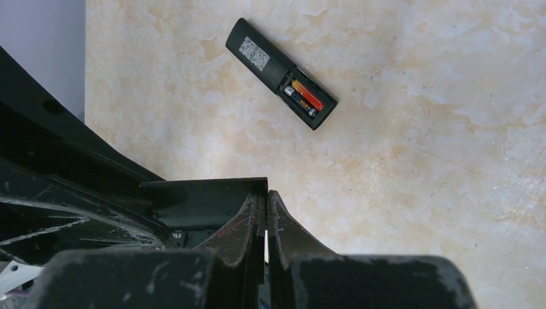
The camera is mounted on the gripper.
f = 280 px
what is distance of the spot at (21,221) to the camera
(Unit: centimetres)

13.8 centimetres

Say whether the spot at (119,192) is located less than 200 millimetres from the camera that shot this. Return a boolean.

True

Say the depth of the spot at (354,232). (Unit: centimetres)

30.3 centimetres

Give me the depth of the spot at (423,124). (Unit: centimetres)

24.8 centimetres

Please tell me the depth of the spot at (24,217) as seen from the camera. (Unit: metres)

0.137 metres

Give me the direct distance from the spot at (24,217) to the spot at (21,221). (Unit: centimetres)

0.3 centimetres

